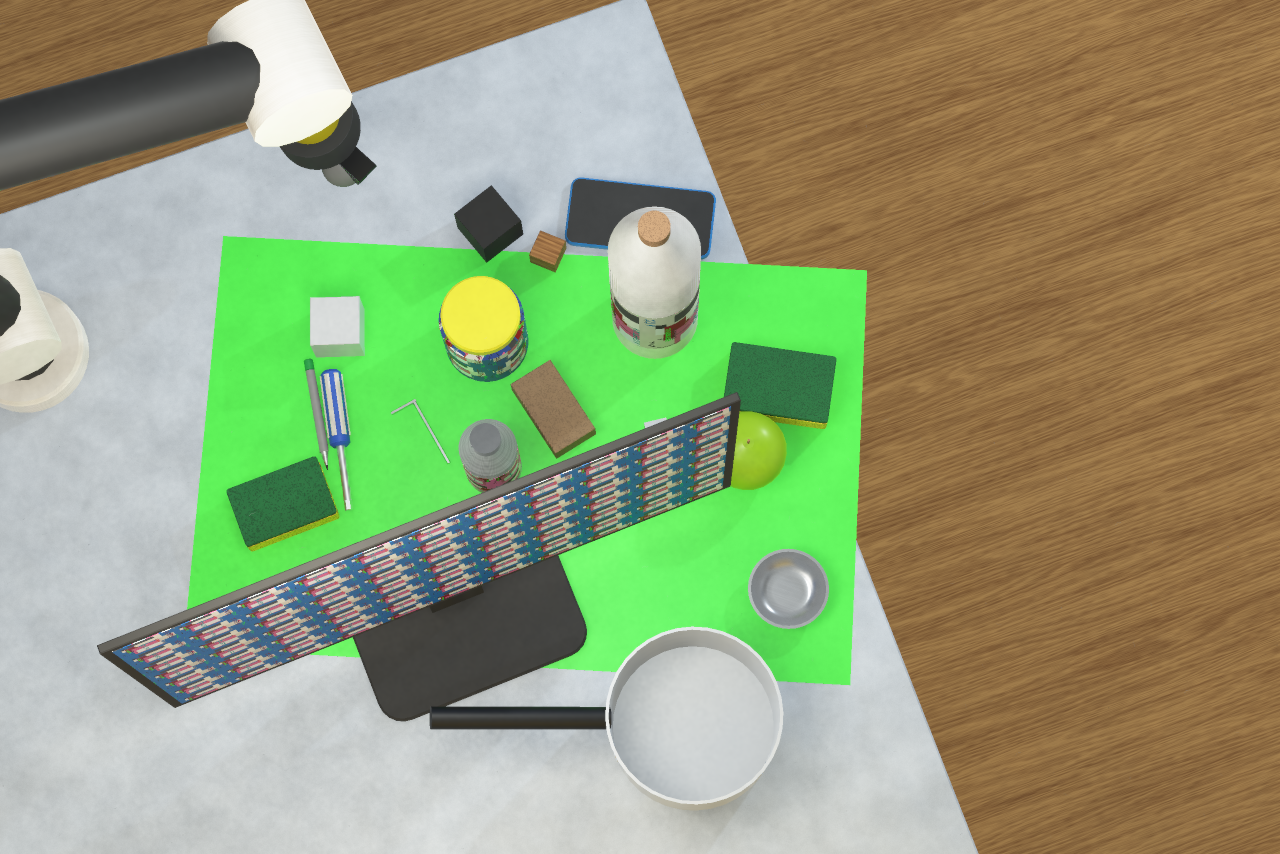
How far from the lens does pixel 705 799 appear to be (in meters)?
2.654

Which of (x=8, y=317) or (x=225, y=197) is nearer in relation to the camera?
(x=8, y=317)

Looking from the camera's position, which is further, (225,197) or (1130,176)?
(1130,176)

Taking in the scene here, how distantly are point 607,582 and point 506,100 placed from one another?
521 millimetres

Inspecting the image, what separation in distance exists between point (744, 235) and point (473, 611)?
3.625 ft

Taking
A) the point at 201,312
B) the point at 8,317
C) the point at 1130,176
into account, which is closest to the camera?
the point at 8,317

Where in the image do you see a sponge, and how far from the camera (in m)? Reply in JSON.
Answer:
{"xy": [282, 503], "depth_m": 2.696}

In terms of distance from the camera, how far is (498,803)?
265.9 cm

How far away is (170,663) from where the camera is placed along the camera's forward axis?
237.8cm

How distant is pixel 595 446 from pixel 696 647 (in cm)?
22.9

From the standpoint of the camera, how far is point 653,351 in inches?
107.54

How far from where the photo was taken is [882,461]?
3.584 m

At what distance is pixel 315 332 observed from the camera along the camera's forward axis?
271.7cm

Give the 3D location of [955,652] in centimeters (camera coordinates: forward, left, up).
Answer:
(352.6, -41.1, -29.4)

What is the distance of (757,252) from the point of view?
3651mm

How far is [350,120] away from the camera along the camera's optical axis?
251.4 cm

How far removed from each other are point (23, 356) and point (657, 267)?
2.048 ft

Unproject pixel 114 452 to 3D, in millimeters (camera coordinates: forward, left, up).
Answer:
(2742, 533, -26)

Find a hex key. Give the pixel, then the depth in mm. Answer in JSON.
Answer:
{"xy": [426, 424], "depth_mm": 2742}
